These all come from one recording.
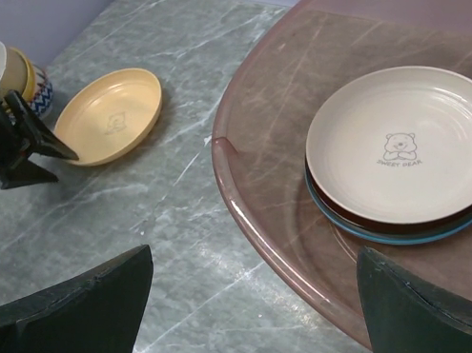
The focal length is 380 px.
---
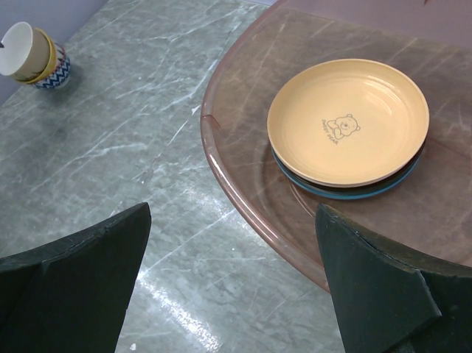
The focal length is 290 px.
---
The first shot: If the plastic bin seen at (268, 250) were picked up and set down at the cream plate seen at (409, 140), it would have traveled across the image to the right.
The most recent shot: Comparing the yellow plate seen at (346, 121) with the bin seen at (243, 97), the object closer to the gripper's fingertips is the yellow plate.
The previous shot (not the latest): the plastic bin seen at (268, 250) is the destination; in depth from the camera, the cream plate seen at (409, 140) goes closer
